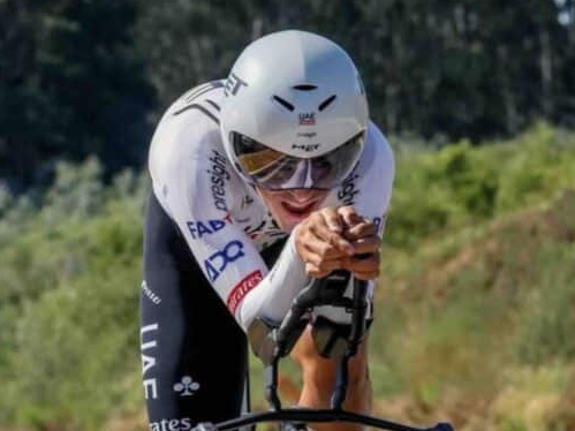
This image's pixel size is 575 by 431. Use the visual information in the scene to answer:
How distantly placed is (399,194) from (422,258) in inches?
361

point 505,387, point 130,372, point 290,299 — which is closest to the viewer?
point 290,299

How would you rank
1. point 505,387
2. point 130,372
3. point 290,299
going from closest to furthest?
point 290,299 < point 505,387 < point 130,372

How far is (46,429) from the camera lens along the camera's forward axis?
5075cm

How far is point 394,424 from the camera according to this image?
1110 cm

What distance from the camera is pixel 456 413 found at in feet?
126

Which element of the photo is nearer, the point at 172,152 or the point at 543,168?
the point at 172,152

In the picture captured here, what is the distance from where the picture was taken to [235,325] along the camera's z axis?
1391 cm

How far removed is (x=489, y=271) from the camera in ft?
155

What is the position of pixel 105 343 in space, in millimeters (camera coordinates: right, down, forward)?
(-2135, 1507, 53969)

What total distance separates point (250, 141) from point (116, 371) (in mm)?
40004

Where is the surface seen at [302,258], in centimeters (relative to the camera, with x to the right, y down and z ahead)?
(4, 11, 1139)

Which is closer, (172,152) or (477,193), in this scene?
(172,152)

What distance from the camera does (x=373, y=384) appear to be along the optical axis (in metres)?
41.9

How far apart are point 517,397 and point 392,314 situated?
1110 cm

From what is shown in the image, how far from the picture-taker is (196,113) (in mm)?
13517

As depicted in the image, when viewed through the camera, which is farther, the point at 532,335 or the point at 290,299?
the point at 532,335

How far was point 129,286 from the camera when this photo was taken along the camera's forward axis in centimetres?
5822

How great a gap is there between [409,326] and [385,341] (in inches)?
12.3

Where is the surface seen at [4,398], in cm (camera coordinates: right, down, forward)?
(-332, 214, 5391)

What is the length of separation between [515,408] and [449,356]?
5.39 metres

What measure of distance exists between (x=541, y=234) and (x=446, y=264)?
4.13 meters

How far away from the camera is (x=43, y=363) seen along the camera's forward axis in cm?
5325
